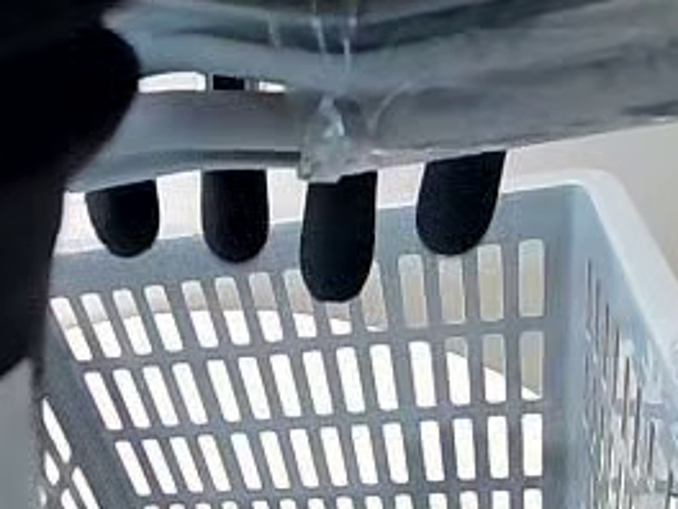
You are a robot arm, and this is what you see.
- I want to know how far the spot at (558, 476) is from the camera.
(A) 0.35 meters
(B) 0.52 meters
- A
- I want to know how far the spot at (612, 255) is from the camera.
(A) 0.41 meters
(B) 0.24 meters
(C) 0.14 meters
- B
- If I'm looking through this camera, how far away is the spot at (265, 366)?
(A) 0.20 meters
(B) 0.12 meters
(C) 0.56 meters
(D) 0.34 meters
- D
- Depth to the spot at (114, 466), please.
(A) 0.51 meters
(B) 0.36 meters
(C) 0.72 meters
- B
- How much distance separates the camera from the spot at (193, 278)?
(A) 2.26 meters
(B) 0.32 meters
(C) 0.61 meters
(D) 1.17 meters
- B
